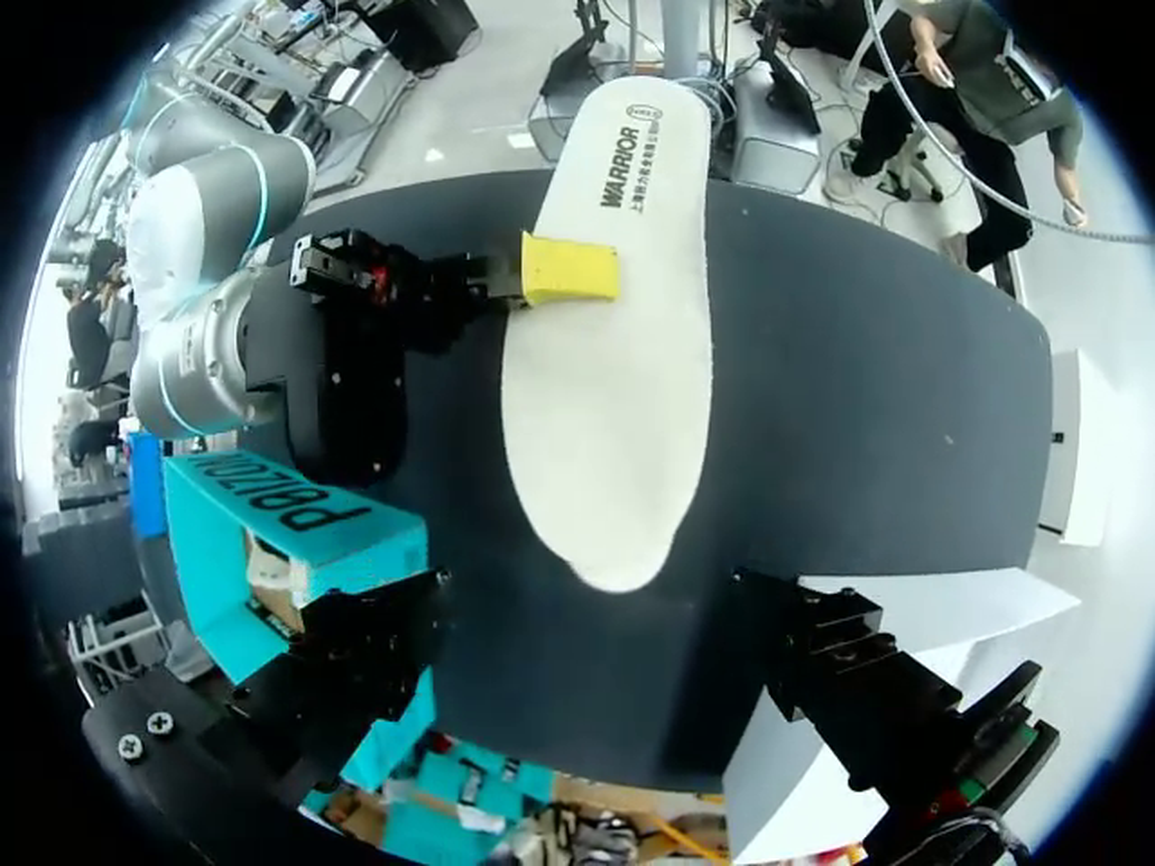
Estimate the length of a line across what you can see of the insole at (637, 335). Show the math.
Actual span: about 8.1 cm
Edge pixels: (506, 335), (710, 335)
Span in the image = 710 - 506 = 204 px
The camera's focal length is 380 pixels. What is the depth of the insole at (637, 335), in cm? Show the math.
Distance = focal length * actual span / span in the image = 380 * 8.1 / 204 = 15.1 cm
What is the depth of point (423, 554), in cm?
34.3
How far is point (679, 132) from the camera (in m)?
0.129
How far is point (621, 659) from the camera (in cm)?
32.5
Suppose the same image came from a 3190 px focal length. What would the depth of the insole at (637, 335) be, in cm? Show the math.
Distance = focal length * actual span / span in the image = 3190 * 8.1 / 204 = 126.7 cm
